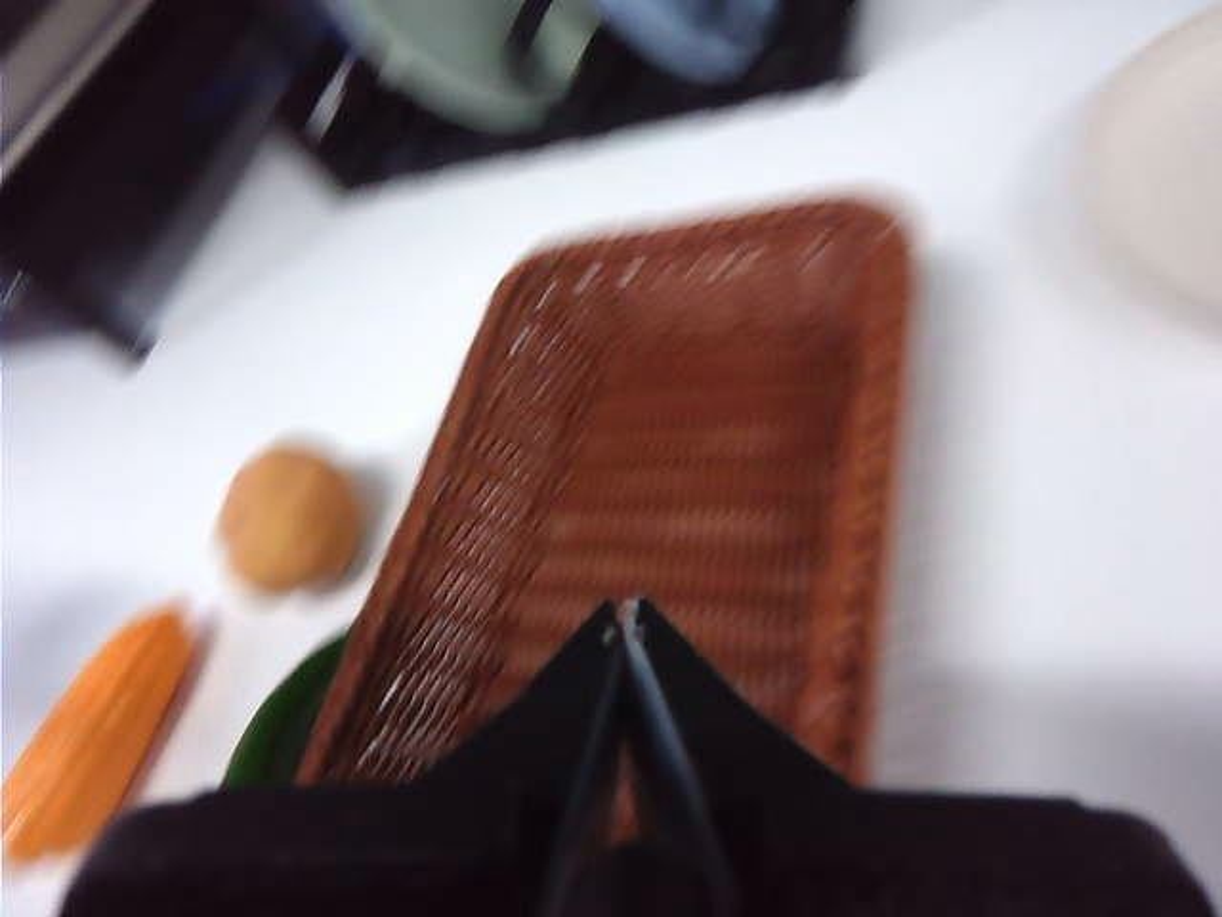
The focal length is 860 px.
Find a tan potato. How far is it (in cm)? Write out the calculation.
Position in the image: (291, 514)
Edge pixels: (273, 447), (304, 583)
Size in pixels = sqrt((304 - 273)**2 + (583 - 447)**2) = 139 px
True size ~ 6.8 cm
Distance from the camera = focal length * true size / size in pixels = 860 * 6.8 / 139 = 42.1 cm
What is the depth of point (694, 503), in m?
0.372
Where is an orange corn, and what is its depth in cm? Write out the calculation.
Position in the image: (65, 784)
Edge pixels: (55, 706), (138, 763)
Size in pixels = sqrt((138 - 55)**2 + (763 - 706)**2) = 101 px
True size ~ 4.9 cm
Distance from the camera = focal length * true size / size in pixels = 860 * 4.9 / 101 = 41.7 cm
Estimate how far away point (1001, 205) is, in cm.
39.7
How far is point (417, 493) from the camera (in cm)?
36.8
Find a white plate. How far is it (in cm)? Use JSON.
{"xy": [1156, 128], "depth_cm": 36.4}
